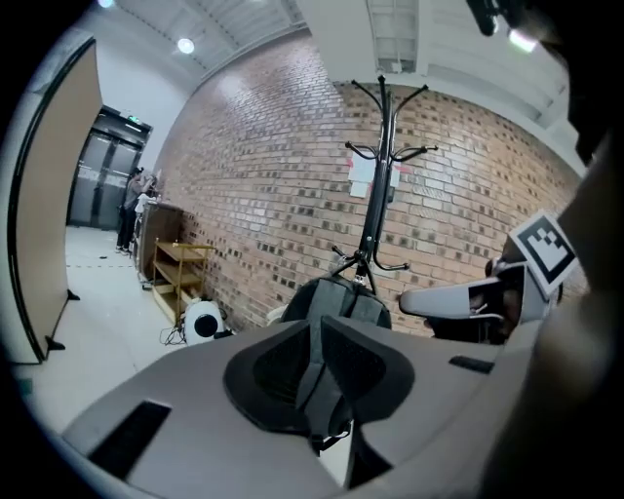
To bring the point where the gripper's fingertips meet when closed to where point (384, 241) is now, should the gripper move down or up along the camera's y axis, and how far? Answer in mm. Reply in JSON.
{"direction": "up", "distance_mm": 91}

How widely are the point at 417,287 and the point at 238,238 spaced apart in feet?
4.135

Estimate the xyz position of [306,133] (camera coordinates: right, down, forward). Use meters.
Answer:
(-0.051, -0.853, 0.923)

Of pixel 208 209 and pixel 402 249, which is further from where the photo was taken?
pixel 208 209

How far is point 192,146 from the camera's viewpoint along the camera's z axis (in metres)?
1.593

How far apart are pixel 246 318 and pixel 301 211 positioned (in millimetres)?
929

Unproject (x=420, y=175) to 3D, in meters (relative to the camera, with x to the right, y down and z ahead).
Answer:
(0.604, -0.409, 0.673)

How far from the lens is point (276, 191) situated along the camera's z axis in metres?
0.990

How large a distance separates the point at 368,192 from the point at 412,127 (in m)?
0.574

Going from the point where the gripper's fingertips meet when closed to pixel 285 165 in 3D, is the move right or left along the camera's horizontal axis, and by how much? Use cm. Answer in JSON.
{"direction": "left", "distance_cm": 21.3}

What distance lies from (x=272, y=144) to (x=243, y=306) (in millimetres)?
1325

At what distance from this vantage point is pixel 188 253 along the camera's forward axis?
111.7 centimetres

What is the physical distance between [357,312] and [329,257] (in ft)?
1.780

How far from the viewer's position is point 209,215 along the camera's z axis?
1.264 metres

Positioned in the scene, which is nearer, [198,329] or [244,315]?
[198,329]

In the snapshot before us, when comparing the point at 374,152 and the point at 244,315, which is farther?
the point at 244,315

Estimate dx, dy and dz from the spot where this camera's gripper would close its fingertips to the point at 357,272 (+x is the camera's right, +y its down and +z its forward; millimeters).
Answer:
(119, 17, 304)

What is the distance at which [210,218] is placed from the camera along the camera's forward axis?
1254 millimetres

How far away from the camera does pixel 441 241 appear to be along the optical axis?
0.636 m

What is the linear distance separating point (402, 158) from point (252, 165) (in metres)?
1.156

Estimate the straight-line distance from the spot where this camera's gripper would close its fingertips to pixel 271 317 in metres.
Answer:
0.370

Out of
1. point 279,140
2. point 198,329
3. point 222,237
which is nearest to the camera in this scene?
point 198,329

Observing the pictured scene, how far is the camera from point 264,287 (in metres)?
0.991

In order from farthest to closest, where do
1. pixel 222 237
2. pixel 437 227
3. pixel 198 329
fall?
pixel 222 237 > pixel 198 329 > pixel 437 227

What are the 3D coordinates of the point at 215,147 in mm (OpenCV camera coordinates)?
(-1131, -1170, 1324)

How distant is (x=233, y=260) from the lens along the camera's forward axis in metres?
1.108

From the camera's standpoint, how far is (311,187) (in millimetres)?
899
